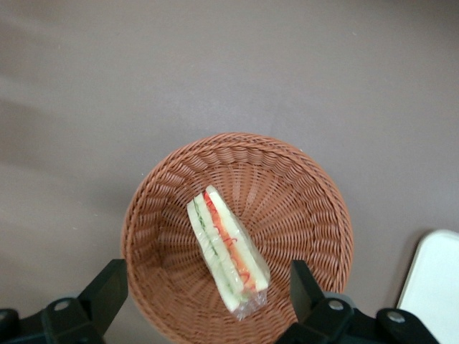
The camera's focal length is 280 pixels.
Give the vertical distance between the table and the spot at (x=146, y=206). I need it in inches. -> around 1.9 inches
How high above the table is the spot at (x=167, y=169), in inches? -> around 2.3 inches
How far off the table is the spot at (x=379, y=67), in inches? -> around 0.0 inches
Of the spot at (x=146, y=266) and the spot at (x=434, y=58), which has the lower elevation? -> the spot at (x=434, y=58)
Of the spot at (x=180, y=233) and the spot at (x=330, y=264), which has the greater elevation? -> the spot at (x=330, y=264)
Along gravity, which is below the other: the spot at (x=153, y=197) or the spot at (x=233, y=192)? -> the spot at (x=233, y=192)
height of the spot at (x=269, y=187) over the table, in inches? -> around 0.6 inches
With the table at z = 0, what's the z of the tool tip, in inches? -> around 9.4 inches
